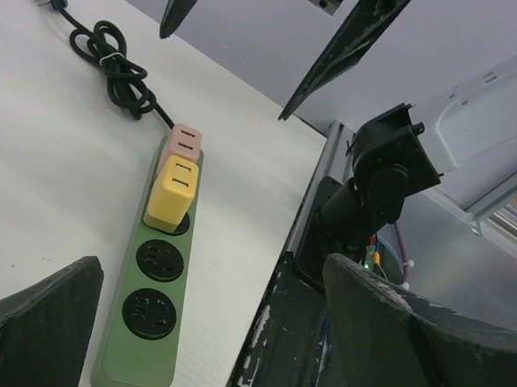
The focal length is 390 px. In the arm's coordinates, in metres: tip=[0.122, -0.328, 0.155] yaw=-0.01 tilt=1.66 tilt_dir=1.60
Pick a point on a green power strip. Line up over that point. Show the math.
Green power strip: pixel (134, 369)
Where the gripper would land: (130, 377)
Gap right in the image ≈ 0.002 m
Gap up in the image ≈ 0.005 m
Image right, in the arm's axes = (cos(yaw), sin(yaw)) = (cos(-0.01), sin(-0.01)) = (1.000, -0.010)
Image up, in the arm's axes = (-sin(yaw), cos(yaw)) = (0.010, 1.000)
Move = gap right · image right + gap up · image up = 0.002 · (1.000, -0.010) + 0.005 · (0.010, 1.000) = (0.002, 0.005) m
Goal = tip + move = (0.122, -0.328) + (0.002, 0.005) = (0.124, -0.323) m
Length of the move = √(0.002² + 0.005²) = 0.005 m
Lined up to begin with (within 0.02 m)? 0.005 < 0.02, so yes
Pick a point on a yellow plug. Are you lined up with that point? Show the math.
Yellow plug: pixel (173, 191)
Where the gripper would land: (130, 377)
Gap right in the image ≈ 0.000 m
Gap up in the image ≈ 0.113 m
Image right, in the arm's axes = (cos(yaw), sin(yaw)) = (cos(-0.01), sin(-0.01)) = (1.000, -0.010)
Image up, in the arm's axes = (-sin(yaw), cos(yaw)) = (0.010, 1.000)
Move = gap right · image right + gap up · image up = 0.000 · (1.000, -0.010) + 0.113 · (0.010, 1.000) = (0.001, 0.113) m
Goal = tip + move = (0.122, -0.328) + (0.001, 0.113) = (0.123, -0.215) m
Length of the move = √(0.001² + 0.113²) = 0.113 m
Lined up (within 0.02 m)? 0.113 ≥ 0.02, so no
